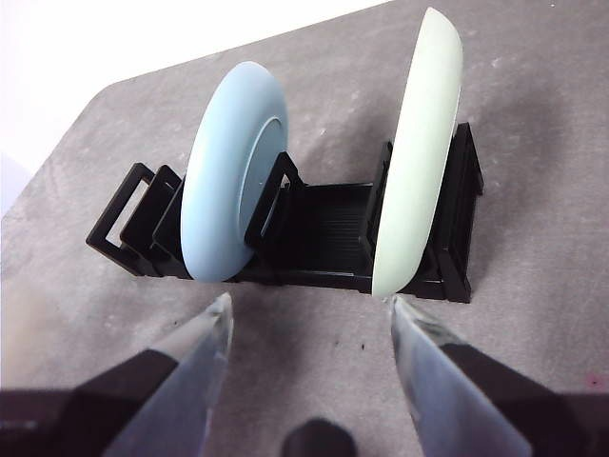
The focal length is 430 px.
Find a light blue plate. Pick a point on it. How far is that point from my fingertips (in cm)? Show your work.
Where the fingertips would meet: pixel (311, 310), depth ≈ 13.4 cm
Light blue plate: pixel (242, 135), depth ≈ 31.2 cm
Ahead = object depth - fingertip depth = 31.2 - 13.4 = 17.8 cm
Right of the fingertips ≈ -5.1 cm
Down from the fingertips ≈ -9.3 cm
Total distance = √(ahead² + right² + down²) = √(17.8² + (-5.1)² + (-9.3)²) = 20.7 cm
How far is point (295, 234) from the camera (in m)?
0.447
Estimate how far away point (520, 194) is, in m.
0.370
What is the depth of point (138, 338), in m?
0.476
